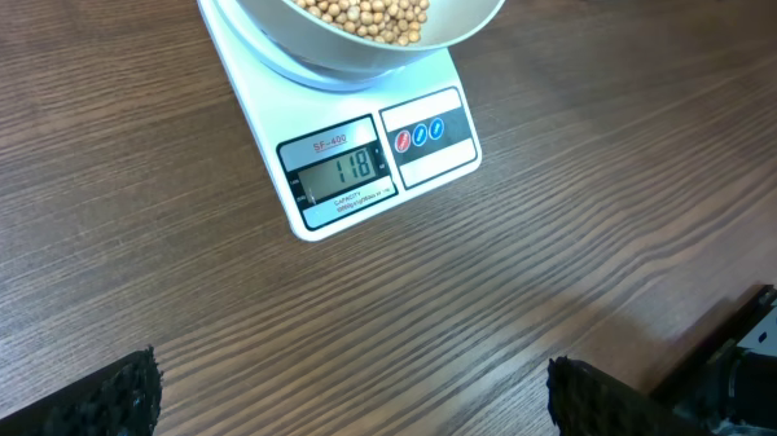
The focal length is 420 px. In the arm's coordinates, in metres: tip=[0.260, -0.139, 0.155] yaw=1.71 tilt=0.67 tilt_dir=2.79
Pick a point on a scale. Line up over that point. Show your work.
Scale: at (368, 139)
Where the gripper would land: (264, 317)
Gap right in the picture: about 0.059 m
Gap up in the picture: about 0.112 m
Picture right, in the arm's axes = (cos(yaw), sin(yaw)) = (cos(1.71), sin(1.71)) = (-0.139, 0.990)
Picture up, in the arm's axes = (-sin(yaw), cos(yaw)) = (-0.990, -0.139)
Move = gap right * picture right + gap up * picture up = 0.059 * (-0.139, 0.990) + 0.112 * (-0.990, -0.139) = (-0.119, 0.043) m
Target = tip + move = (0.260, -0.139) + (-0.119, 0.043) = (0.141, -0.096) m
Distance to move = sqrt((-0.119)^2 + 0.043^2) = 0.127 m
Lined up before moving (within 0.02 m)? 0.127 >= 0.02, so no
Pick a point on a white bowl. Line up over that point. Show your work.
White bowl: at (316, 42)
Where the gripper would land: (264, 317)
Gap right in the picture: about 0.008 m
Gap up in the picture: about 0.130 m
Picture right, in the arm's axes = (cos(yaw), sin(yaw)) = (cos(1.71), sin(1.71)) = (-0.139, 0.990)
Picture up, in the arm's axes = (-sin(yaw), cos(yaw)) = (-0.990, -0.139)
Move = gap right * picture right + gap up * picture up = 0.008 * (-0.139, 0.990) + 0.130 * (-0.990, -0.139) = (-0.130, -0.010) m
Target = tip + move = (0.260, -0.139) + (-0.130, -0.010) = (0.130, -0.149) m
Distance to move = sqrt((-0.130)^2 + (-0.010)^2) = 0.130 m
Lined up before moving (within 0.02 m)? 0.130 >= 0.02, so no
